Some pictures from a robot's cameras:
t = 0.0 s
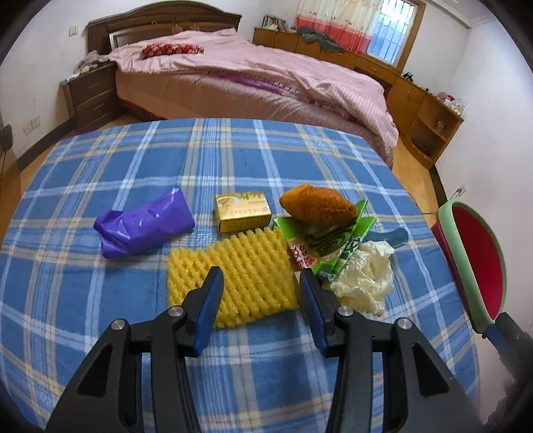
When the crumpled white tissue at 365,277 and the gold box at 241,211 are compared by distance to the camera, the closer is the crumpled white tissue.
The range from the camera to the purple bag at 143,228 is 12.4 cm.
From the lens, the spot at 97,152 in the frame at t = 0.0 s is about 19.0 cm away.
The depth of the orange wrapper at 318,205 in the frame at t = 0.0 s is 13.4 cm.
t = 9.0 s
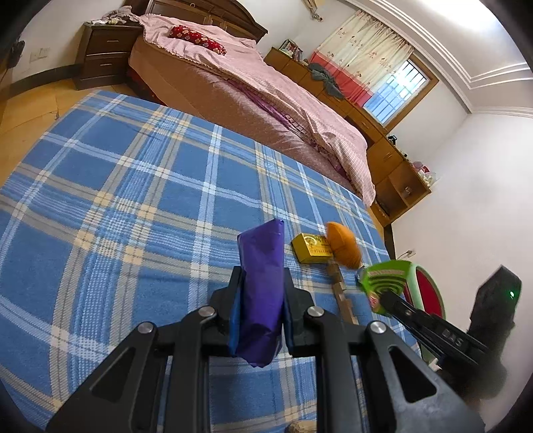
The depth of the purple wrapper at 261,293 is 8.9 cm.
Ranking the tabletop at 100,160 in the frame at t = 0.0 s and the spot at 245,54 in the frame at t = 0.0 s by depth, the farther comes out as the spot at 245,54 in the frame at t = 0.0 s.
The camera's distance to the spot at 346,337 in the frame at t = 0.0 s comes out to 6.3 cm.
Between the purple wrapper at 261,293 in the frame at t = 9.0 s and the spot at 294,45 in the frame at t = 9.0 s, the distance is 394.9 cm.
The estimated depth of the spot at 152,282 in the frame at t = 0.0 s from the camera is 12.2 cm.
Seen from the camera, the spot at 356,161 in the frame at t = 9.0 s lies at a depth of 76.6 cm.
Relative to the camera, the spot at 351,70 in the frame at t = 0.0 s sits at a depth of 153.6 cm.
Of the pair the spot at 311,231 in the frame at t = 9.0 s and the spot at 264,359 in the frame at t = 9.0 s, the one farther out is the spot at 311,231 in the frame at t = 9.0 s.
